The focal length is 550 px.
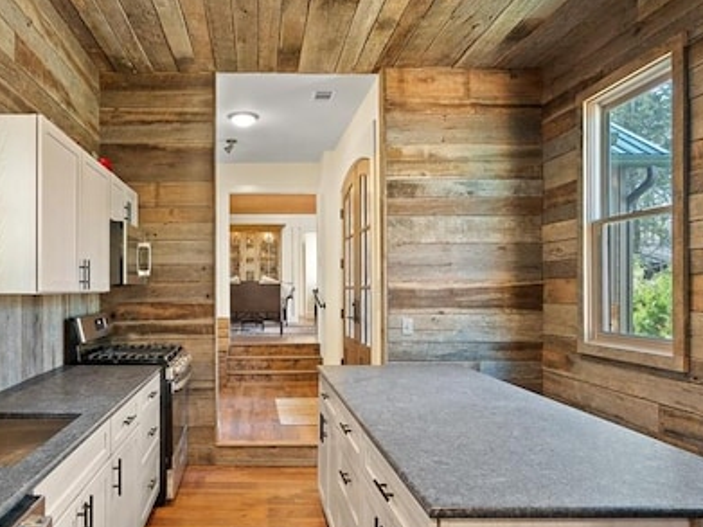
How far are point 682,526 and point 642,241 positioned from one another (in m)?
2.15

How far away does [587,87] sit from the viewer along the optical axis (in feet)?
11.7

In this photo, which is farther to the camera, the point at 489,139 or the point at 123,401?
the point at 489,139

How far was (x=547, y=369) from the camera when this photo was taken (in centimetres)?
396

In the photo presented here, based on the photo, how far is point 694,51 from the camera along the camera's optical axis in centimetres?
273

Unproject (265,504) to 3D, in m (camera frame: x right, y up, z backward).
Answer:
(-0.53, -1.45, -3.25)

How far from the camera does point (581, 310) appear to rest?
3.60 meters

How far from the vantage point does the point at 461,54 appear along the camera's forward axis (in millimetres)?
3797

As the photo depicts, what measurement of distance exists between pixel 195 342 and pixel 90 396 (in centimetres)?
165

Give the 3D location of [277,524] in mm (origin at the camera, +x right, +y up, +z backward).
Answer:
(-416, -1443, -3000)

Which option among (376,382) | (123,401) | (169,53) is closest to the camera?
(123,401)

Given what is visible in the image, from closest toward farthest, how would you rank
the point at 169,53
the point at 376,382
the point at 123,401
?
the point at 123,401
the point at 376,382
the point at 169,53

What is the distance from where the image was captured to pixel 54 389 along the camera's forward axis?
229cm

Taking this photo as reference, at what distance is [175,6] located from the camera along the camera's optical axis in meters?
2.90

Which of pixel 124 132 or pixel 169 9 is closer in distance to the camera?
pixel 169 9

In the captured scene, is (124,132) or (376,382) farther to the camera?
(124,132)

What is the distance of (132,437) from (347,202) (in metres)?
3.57

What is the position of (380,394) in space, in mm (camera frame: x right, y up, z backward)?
(112, -573, -2442)

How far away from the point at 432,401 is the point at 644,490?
967 mm

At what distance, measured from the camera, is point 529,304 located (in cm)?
405

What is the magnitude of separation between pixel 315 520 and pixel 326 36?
2.83 metres

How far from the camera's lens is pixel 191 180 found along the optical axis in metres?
3.85

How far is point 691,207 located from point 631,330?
87 cm
